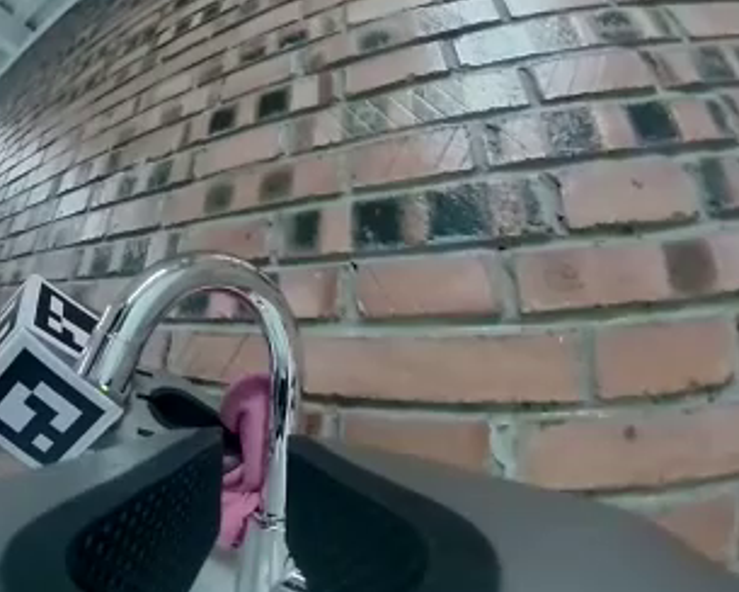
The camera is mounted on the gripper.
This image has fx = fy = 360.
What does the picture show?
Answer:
A gripper's dark fingers are around a shiny curved metal pipe, like a faucet, with a pink cloth-like item by it, a tagged cube at the left and a brick wall behind.
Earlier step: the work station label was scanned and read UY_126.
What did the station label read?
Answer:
UY_126
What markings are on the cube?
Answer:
Black and white square tag patterns
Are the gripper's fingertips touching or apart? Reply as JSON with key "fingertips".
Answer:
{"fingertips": "apart"}
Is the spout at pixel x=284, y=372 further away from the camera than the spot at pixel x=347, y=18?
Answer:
No.
